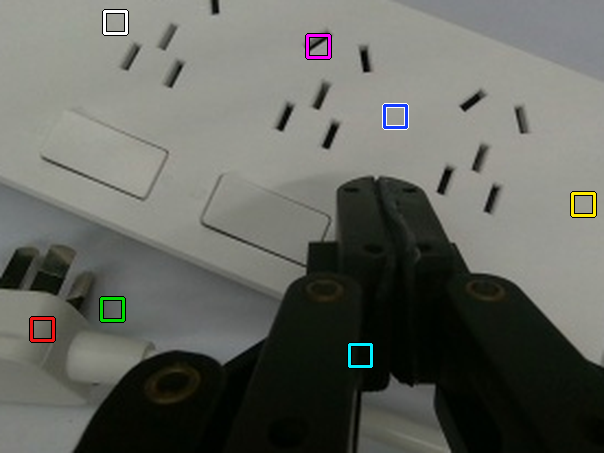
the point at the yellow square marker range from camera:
11 cm
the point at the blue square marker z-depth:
12 cm
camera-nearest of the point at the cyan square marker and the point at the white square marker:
the point at the cyan square marker
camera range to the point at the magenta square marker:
13 cm
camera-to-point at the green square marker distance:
14 cm
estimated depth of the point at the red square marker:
11 cm
